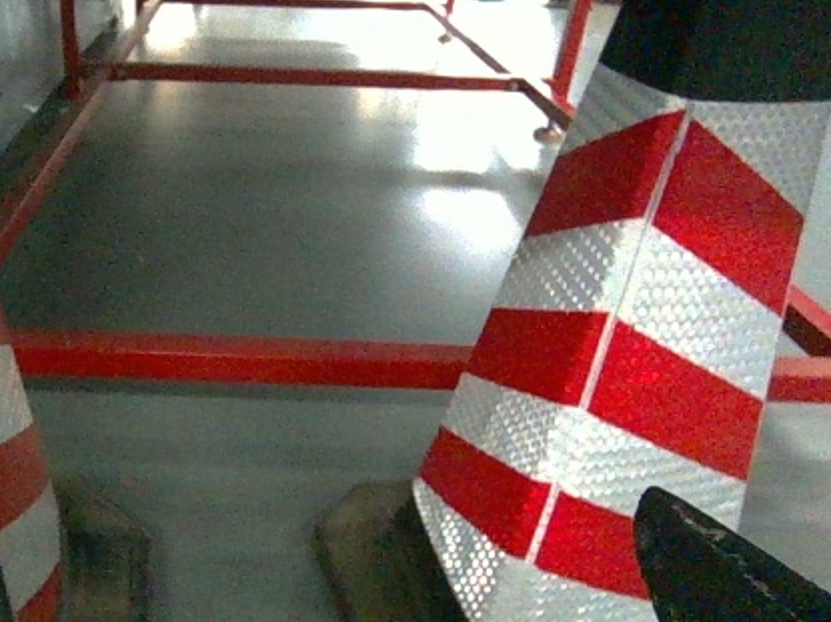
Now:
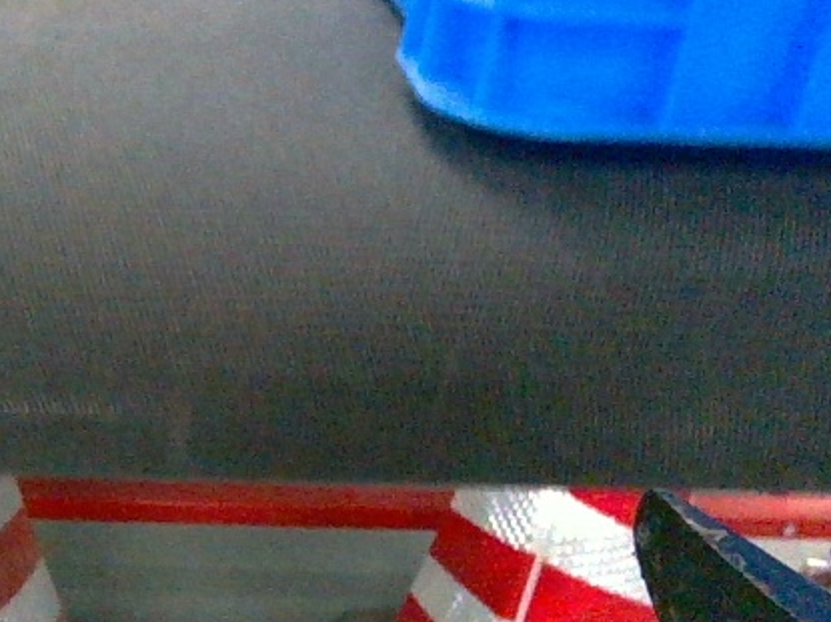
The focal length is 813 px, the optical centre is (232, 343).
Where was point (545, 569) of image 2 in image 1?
[619, 328]
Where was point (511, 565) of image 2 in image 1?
[577, 330]
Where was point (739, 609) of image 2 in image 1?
on the gripper
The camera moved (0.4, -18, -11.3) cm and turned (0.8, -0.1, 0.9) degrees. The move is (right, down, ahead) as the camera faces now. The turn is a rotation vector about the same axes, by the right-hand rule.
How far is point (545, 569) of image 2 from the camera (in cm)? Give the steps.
Same point in image 1: (619, 328)
Lens distortion: small
Without the rotation = (619, 328) rotated by (-0.8, 0.1, -0.9) degrees = (620, 333)
Disparity in y = 333 - 569 = -236 px
Pixels from centre = 333 - 343 = -10 px
Depth = (focal length · move down - pixels from centre · move ahead) / disparity = (813 · (-18) - (-10) · (-11.3)) / (-236) = (-14634 - 113) / (-236) = -14747 / (-236) = 62.5 cm
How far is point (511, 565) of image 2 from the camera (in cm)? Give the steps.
Same point in image 1: (577, 330)
Lens distortion: small
Without the rotation = (577, 330) rotated by (-0.8, 0.1, -0.9) degrees = (578, 336)
Disparity in y = 336 - 565 = -229 px
Pixels from centre = 336 - 343 = -7 px
Depth = (focal length · move down - pixels from centre · move ahead) / disparity = (813 · (-18) - (-7) · (-11.3)) / (-229) = (-14634 - 79.1) / (-229) = -14713.1 / (-229) = 64.2 cm
